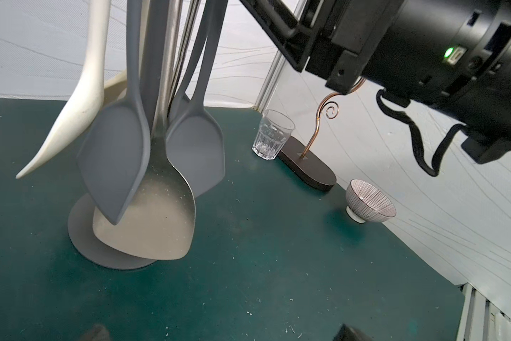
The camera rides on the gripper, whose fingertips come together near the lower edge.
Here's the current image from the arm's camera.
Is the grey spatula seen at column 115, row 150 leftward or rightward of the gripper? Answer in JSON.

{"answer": "left"}

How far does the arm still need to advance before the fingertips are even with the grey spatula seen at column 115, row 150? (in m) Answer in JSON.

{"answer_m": 0.145}

